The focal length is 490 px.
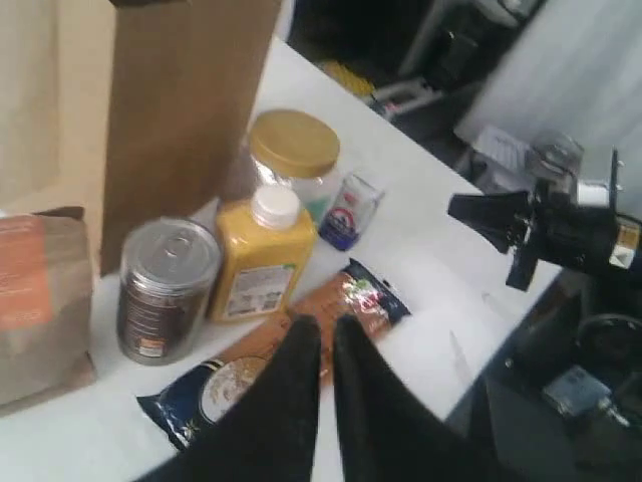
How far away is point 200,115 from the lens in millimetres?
461

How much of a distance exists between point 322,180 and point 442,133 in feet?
7.649

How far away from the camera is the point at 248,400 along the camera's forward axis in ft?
0.262

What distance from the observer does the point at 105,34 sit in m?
0.304

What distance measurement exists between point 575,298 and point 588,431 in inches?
5.27

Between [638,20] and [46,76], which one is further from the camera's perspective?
[638,20]

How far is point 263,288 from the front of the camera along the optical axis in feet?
1.531

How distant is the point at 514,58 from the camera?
6.798 ft

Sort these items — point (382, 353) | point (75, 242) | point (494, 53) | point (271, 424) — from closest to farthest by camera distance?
point (271, 424)
point (75, 242)
point (382, 353)
point (494, 53)

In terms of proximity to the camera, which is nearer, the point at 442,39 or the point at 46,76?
the point at 46,76

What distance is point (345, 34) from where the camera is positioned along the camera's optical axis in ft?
9.100

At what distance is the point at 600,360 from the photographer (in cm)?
45.2

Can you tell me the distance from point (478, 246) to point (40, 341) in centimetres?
56.0

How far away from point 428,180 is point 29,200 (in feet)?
1.858

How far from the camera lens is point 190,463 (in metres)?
0.063

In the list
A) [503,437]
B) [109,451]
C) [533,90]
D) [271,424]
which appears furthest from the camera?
[533,90]

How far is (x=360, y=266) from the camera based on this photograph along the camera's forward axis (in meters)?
0.578

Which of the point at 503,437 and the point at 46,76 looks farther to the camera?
the point at 503,437

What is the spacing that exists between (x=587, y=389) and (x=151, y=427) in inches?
15.74

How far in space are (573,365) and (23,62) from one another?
52.6 cm

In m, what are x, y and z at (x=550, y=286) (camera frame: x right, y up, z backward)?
(0.319, -0.094, -0.688)

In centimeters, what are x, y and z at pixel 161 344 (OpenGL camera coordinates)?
(-13.4, -10.7, -42.0)

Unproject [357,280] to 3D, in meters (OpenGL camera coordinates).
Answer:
(0.043, -0.070, -0.558)
